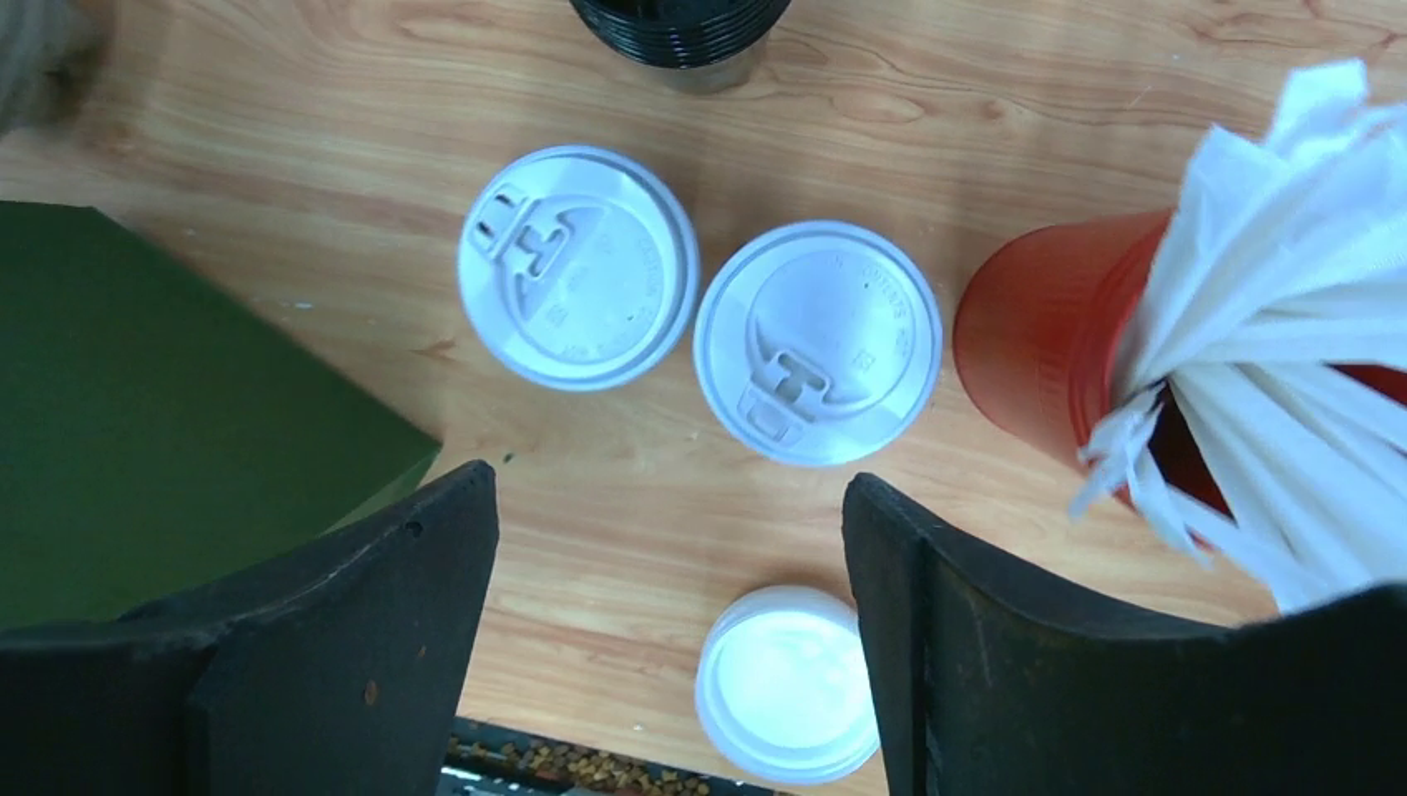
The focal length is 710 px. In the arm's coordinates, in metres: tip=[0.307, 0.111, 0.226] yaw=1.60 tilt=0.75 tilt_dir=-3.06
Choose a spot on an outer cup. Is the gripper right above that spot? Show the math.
Outer cup: at (578, 247)
Spot straight below the gripper: (700, 404)
Offset right in the image ≈ -0.042 m
Offset up in the image ≈ 0.057 m
Image right, in the arm's axes = (cos(yaw), sin(yaw)) = (cos(1.60), sin(1.60)) = (-0.029, 1.000)
Image up, in the arm's axes = (-sin(yaw), cos(yaw)) = (-1.000, -0.029)
Move = offset right · image right + offset up · image up = -0.042 · (-0.029, 1.000) + 0.057 · (-1.000, -0.029) = (-0.056, -0.044) m
New position = tip + move = (0.307, 0.111) + (-0.056, -0.044) = (0.251, 0.067) m
Length of the move = √((-0.056)² + (-0.044)²) = 0.071 m
Lined up (within 0.02 m)? 0.071 ≥ 0.02, so no
